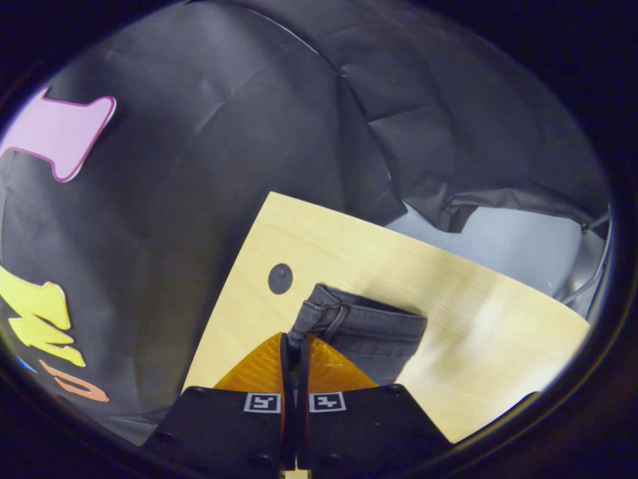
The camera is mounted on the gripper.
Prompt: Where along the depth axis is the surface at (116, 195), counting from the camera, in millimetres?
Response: Looks like 226 mm.

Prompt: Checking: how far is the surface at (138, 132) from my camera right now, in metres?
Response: Estimated at 0.210 m.

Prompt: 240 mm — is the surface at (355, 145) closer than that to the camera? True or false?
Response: False

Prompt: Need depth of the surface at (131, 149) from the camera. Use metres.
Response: It's about 0.216 m away.

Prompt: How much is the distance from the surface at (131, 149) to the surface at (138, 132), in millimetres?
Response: Around 35 mm.

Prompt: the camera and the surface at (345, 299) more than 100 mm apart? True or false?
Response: True

